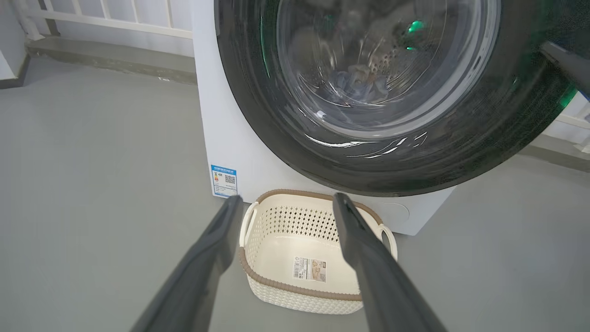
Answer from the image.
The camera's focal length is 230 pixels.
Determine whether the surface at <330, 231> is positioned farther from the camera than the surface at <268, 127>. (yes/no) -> yes
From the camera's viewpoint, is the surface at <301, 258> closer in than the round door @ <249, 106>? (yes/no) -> no
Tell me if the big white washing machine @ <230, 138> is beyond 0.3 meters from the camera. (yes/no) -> yes
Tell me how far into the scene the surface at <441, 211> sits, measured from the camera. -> The surface at <441, 211> sits about 0.721 meters away.
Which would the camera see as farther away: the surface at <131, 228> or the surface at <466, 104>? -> Looks like the surface at <131, 228>.
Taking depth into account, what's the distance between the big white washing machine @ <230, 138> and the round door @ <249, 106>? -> Around 0.113 meters, point to point.
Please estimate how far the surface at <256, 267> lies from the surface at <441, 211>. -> About 0.612 meters, straight-line.
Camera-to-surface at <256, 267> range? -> It's about 0.491 meters away.
